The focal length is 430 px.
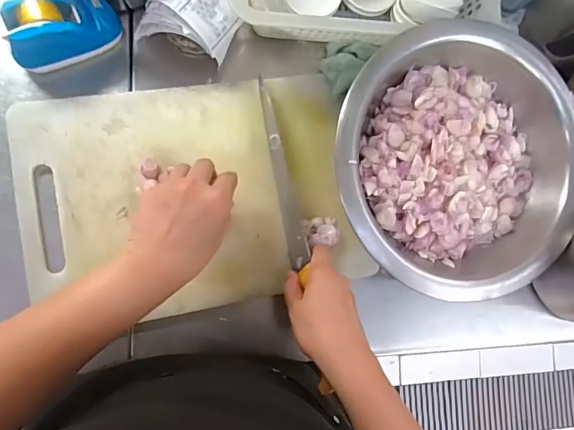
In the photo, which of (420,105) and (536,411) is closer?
(420,105)

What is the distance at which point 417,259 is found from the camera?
51.7 cm

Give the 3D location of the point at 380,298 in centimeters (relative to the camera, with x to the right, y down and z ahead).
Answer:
(12.0, 10.8, 54.1)

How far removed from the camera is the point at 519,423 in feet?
4.766

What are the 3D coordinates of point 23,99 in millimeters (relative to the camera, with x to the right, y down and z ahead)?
(-296, -130, 493)

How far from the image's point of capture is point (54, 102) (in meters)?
0.481

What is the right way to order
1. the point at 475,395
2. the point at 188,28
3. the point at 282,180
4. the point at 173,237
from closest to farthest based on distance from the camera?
the point at 173,237
the point at 188,28
the point at 282,180
the point at 475,395

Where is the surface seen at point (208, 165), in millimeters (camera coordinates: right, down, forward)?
(-78, -49, 424)

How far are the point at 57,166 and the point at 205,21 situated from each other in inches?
8.92

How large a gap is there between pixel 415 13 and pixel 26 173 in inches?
18.93

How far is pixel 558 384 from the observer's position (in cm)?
149.3

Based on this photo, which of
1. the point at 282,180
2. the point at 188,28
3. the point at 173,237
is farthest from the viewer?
the point at 282,180

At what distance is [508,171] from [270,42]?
33.6 centimetres

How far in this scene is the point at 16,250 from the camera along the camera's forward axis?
1.563 ft

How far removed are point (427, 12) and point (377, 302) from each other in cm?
35.8

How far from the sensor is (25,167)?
474 mm

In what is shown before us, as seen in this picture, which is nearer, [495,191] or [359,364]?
[359,364]

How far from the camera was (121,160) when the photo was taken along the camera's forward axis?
48.8cm

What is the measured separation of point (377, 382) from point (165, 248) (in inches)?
8.90

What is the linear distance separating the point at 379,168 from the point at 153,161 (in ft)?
0.826

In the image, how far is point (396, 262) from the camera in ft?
1.501

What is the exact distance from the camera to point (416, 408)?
146.4 cm

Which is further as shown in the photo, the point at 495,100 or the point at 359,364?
the point at 495,100
